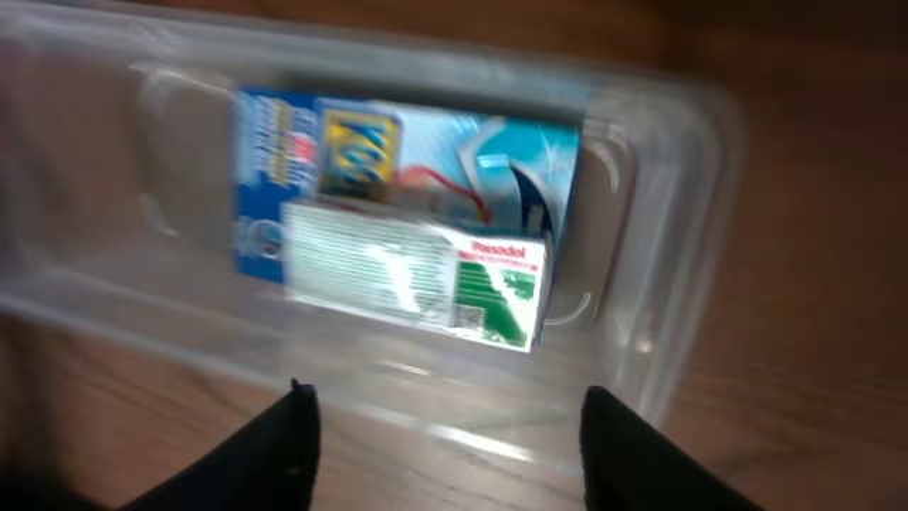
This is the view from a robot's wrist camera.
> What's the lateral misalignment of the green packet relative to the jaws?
3 cm left
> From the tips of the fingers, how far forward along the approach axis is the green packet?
10 cm
